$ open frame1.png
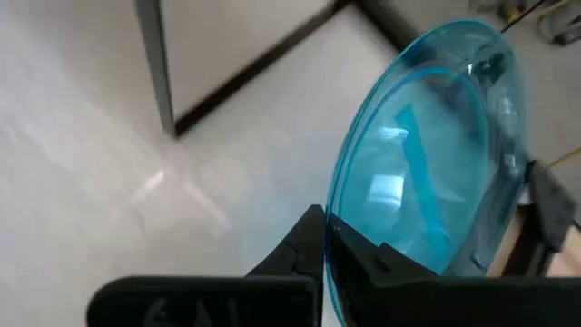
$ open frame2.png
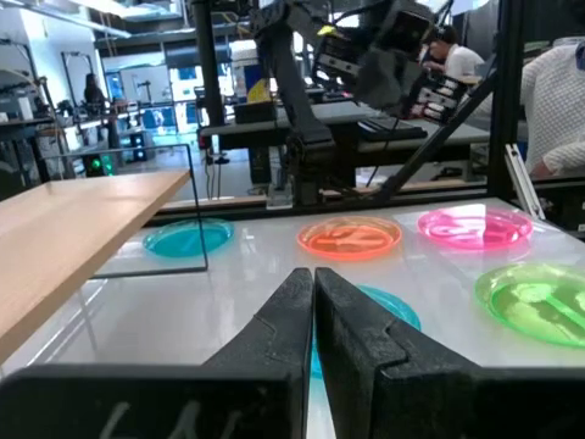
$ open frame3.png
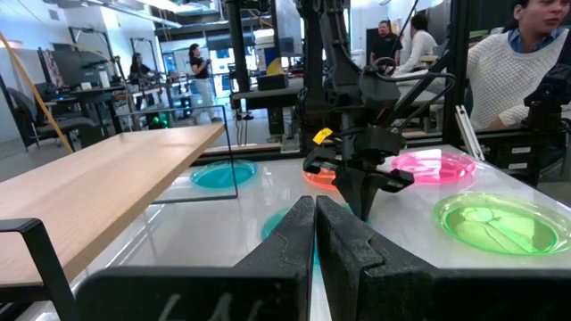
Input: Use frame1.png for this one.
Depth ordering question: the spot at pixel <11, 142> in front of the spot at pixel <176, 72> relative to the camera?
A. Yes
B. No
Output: A.
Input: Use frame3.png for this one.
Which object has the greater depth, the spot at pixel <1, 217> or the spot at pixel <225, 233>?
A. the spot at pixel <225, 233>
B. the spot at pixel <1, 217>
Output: A.
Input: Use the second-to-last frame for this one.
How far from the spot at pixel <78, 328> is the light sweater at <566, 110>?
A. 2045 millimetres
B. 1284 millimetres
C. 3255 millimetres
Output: B.
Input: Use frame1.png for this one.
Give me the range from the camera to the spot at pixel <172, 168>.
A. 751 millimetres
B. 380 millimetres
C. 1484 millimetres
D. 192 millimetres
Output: D.
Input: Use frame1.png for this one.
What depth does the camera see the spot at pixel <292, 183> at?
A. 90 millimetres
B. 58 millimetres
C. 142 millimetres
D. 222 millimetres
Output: D.
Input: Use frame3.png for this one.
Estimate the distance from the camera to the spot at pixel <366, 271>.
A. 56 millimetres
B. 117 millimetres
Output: A.
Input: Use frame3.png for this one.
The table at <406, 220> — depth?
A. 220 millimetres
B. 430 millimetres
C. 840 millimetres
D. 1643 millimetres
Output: B.
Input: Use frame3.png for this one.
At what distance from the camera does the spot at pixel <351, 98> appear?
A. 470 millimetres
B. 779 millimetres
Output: A.
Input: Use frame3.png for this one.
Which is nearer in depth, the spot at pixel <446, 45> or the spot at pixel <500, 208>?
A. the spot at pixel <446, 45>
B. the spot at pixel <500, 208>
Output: B.
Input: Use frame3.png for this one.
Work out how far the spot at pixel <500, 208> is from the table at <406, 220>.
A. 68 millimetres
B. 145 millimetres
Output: B.
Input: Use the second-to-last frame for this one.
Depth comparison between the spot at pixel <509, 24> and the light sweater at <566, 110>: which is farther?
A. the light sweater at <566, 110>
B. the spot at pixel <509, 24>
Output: A.
